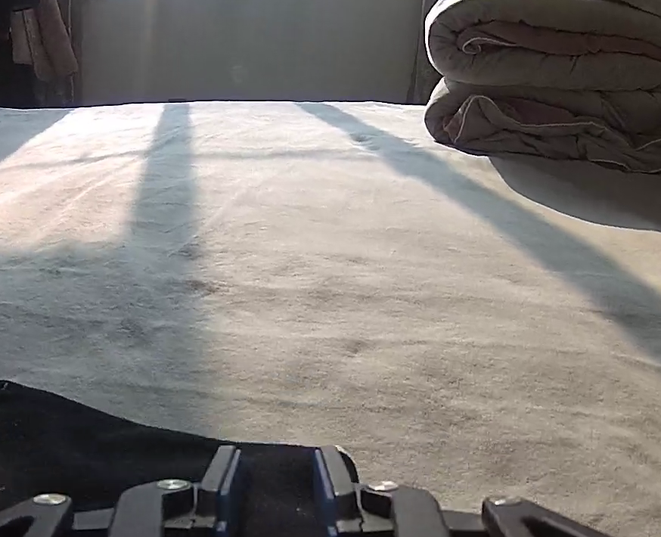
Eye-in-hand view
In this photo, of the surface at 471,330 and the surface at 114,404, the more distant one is the surface at 471,330.
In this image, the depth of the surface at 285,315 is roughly 33.3 cm.
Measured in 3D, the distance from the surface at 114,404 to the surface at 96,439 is 8.4 cm.
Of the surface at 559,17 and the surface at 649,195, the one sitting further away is the surface at 559,17.
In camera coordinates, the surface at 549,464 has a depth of 21.5 cm.
